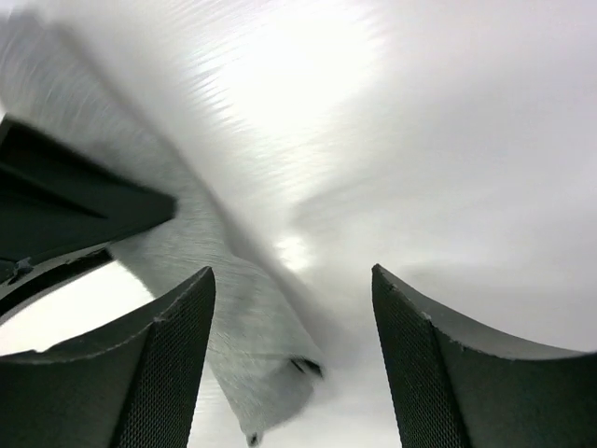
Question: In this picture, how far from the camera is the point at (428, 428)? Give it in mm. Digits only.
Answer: 87

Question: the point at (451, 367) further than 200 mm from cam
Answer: no

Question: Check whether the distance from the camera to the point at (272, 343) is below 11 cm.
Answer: no

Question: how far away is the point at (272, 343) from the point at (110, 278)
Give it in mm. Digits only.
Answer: 127

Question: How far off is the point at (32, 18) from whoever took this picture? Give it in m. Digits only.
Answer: 0.222

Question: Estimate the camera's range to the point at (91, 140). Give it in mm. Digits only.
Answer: 223

